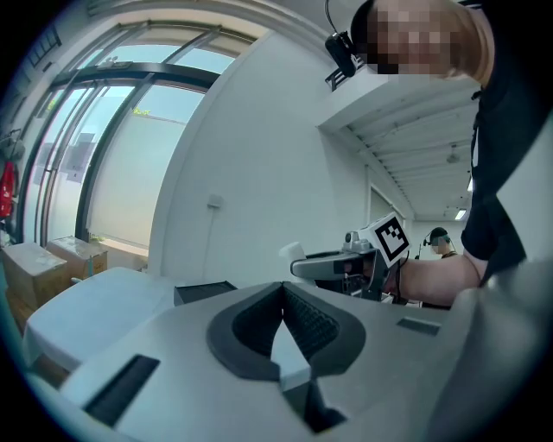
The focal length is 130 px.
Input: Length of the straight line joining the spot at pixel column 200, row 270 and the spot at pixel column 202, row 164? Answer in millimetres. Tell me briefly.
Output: My estimate is 749mm.
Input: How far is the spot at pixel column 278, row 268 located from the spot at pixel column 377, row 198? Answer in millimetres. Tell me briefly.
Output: That's roughly 2378mm.
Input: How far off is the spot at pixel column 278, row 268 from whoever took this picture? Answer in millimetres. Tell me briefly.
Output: Around 1086mm.
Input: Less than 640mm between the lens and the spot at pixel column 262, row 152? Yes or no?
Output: No
